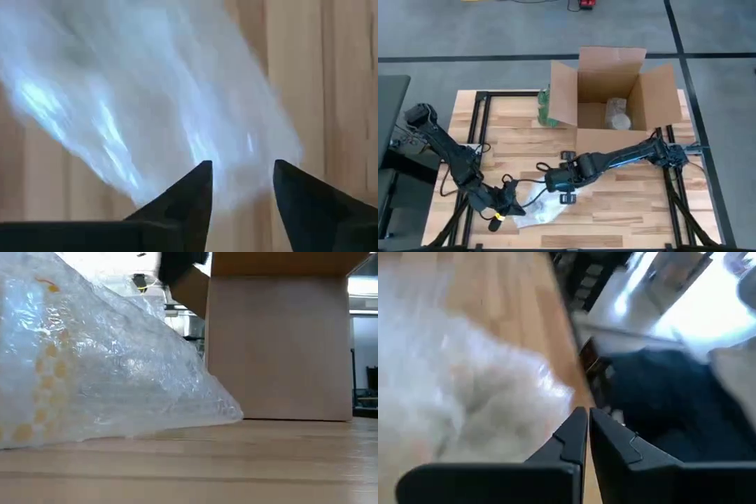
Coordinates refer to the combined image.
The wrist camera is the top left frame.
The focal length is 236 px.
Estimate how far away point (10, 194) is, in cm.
23.3
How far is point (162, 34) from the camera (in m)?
0.262
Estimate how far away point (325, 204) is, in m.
0.065
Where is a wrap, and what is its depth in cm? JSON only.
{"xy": [159, 109], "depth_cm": 25.9}
